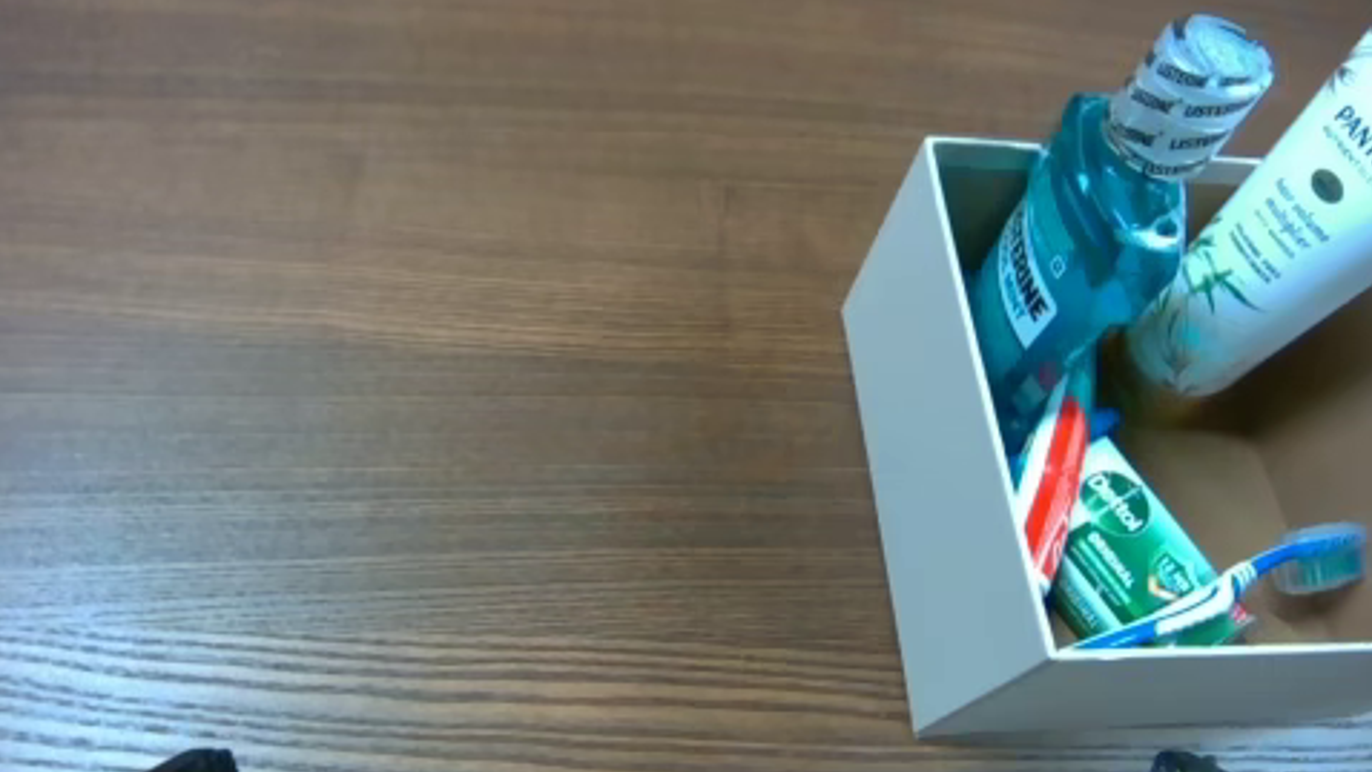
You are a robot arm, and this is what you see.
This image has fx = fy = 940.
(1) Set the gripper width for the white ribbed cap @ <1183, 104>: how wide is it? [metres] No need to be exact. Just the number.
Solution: 0.03
